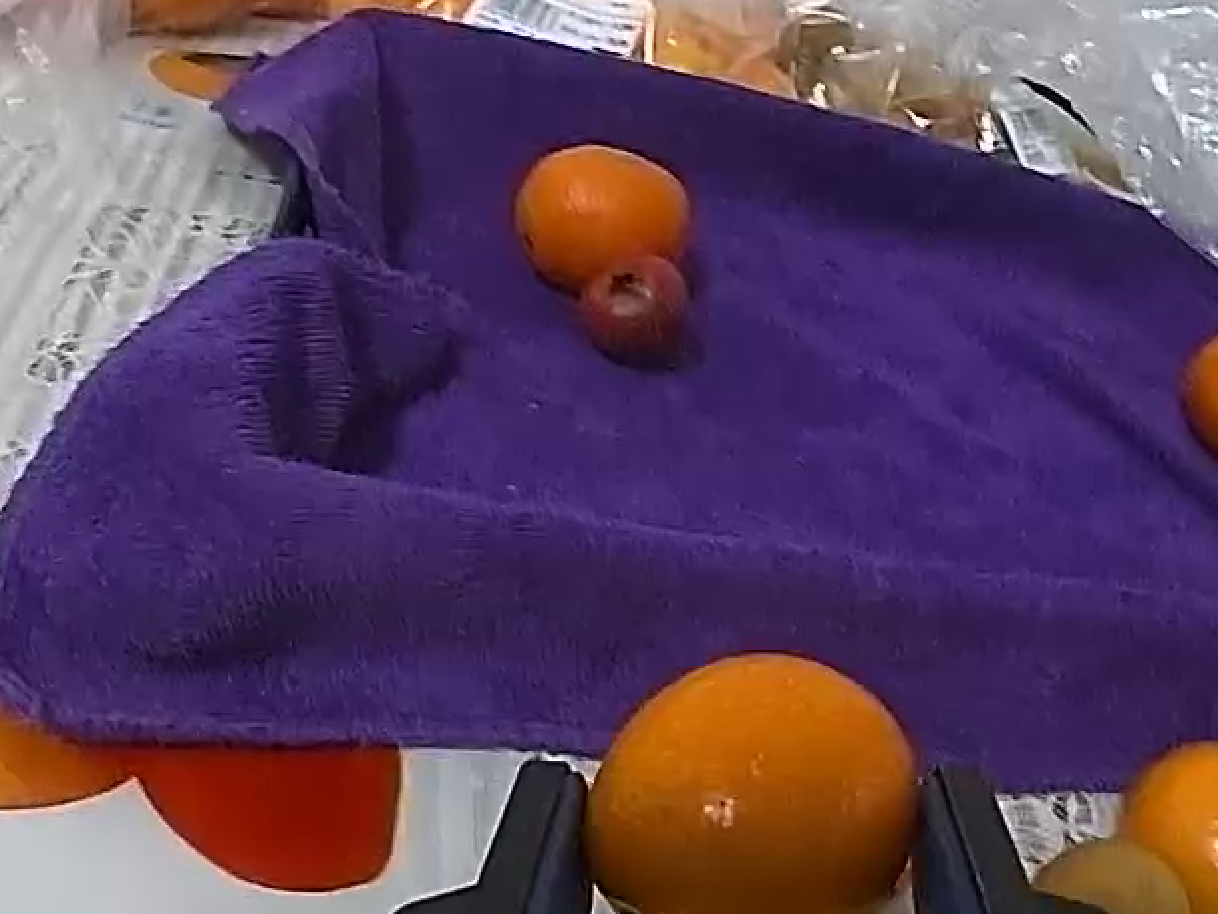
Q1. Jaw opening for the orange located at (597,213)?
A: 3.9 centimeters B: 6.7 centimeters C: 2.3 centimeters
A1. A: 3.9 centimeters

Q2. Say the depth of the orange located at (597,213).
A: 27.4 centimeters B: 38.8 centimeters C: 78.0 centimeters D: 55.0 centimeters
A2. A: 27.4 centimeters

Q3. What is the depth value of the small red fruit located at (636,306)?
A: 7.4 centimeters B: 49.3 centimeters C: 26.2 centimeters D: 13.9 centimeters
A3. C: 26.2 centimeters

